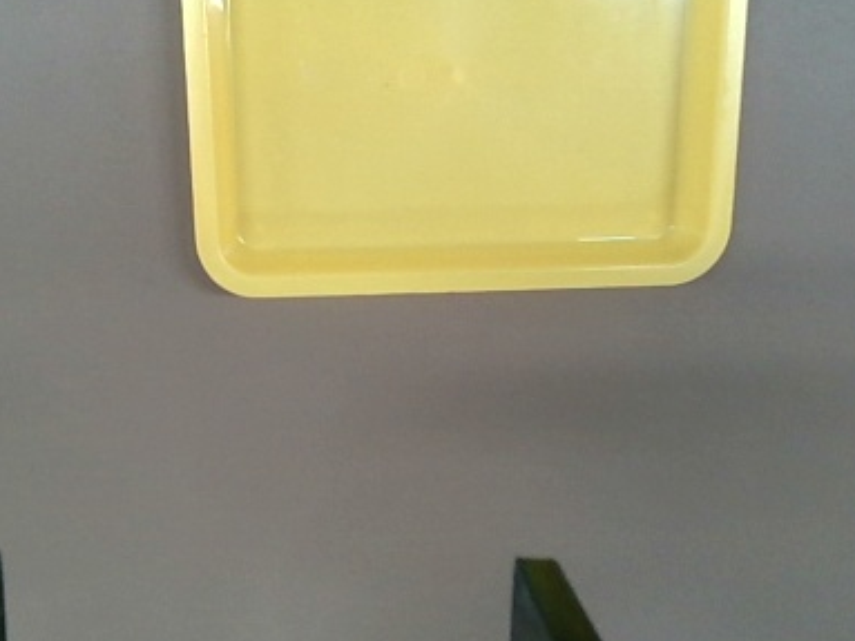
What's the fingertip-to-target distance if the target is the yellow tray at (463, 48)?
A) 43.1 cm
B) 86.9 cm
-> A) 43.1 cm
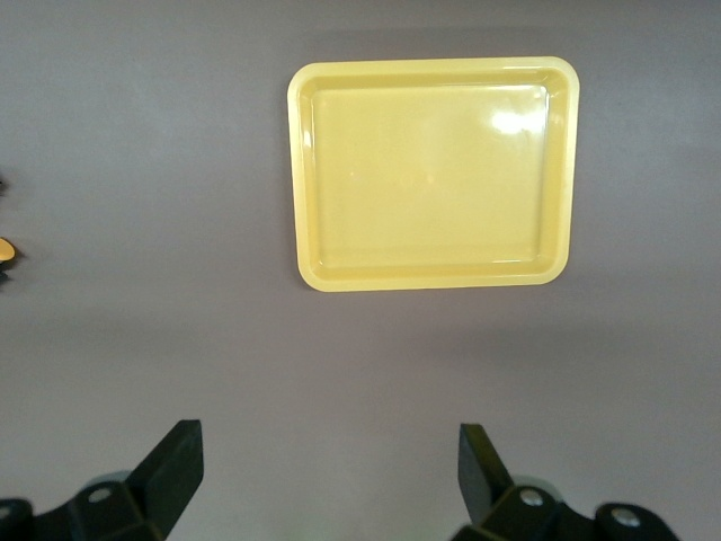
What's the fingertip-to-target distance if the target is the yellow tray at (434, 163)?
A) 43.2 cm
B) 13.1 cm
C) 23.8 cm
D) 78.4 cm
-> A) 43.2 cm
